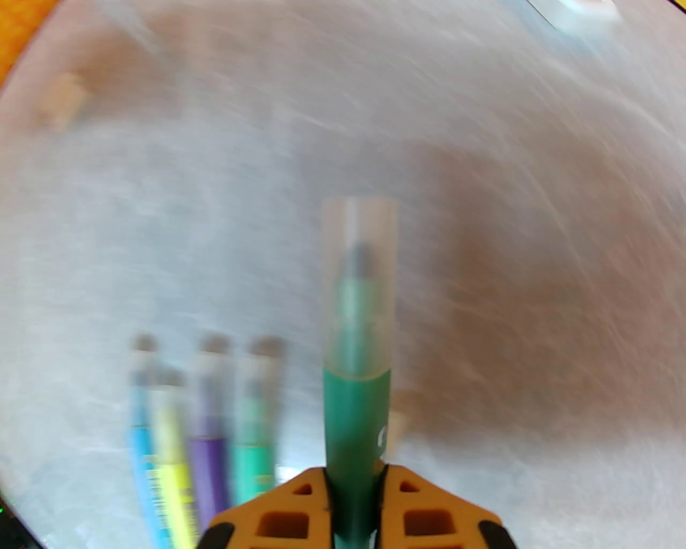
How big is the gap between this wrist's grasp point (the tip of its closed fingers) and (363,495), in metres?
0.014

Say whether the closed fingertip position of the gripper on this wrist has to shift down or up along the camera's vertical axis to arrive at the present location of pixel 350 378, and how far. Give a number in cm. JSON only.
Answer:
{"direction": "up", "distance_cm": 3.2}

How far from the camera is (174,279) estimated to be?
15.1 cm

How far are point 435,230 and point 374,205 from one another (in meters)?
0.026

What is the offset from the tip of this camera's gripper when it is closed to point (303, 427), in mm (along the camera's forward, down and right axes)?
(49, 5, -20)

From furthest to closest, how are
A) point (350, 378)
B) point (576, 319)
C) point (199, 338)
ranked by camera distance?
point (199, 338), point (576, 319), point (350, 378)

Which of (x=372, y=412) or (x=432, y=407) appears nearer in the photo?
(x=372, y=412)

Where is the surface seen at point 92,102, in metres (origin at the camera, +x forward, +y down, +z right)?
(0.171, -0.136, -0.179)

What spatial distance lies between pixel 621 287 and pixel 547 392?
59mm

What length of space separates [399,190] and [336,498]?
0.112m

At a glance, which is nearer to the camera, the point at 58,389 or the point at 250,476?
the point at 250,476

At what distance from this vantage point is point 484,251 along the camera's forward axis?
133mm

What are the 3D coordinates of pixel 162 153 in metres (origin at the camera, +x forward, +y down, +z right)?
(0.156, -0.074, -0.096)

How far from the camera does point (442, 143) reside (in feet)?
0.450

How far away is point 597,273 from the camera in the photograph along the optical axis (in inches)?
4.94

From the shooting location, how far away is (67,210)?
166mm

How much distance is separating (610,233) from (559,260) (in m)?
0.033

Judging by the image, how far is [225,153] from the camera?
151mm

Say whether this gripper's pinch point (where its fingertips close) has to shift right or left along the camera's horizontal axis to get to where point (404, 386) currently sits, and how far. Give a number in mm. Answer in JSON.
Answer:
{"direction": "right", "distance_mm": 20}

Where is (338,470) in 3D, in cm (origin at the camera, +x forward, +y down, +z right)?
(7.6, 4.0, -0.2)

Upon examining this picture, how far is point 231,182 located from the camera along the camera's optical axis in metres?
0.149

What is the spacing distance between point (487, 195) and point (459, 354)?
0.065 metres

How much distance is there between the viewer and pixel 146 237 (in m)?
0.154

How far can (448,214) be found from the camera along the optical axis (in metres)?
0.136

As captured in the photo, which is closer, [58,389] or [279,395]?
[279,395]

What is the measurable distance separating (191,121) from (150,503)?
0.195 metres

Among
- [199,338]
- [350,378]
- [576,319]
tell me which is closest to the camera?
[350,378]
